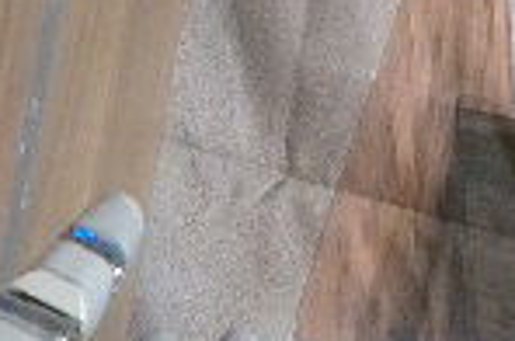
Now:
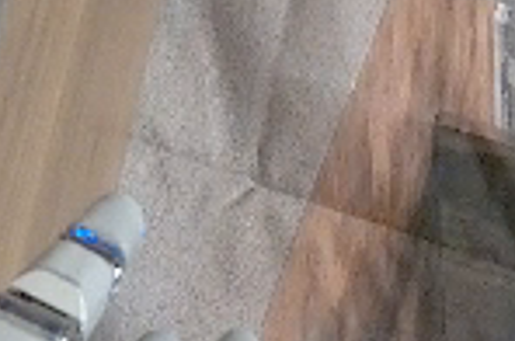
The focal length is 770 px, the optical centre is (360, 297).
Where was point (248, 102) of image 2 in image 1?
[273, 97]
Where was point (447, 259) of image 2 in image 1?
[474, 238]
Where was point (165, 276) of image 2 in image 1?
[203, 271]
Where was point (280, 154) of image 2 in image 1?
[306, 146]
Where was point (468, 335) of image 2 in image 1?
[498, 312]
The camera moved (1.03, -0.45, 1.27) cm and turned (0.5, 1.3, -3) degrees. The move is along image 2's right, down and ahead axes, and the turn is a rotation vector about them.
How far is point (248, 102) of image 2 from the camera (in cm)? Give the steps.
In image 1: (273, 97)
Lens distortion: small, but non-square pixels can throw off triangulation
Depth by eye ~ 51.6 cm
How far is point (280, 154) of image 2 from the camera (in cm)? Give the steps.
In image 1: (306, 146)
Lens distortion: small, but non-square pixels can throw off triangulation
Depth by eye ~ 52.1 cm
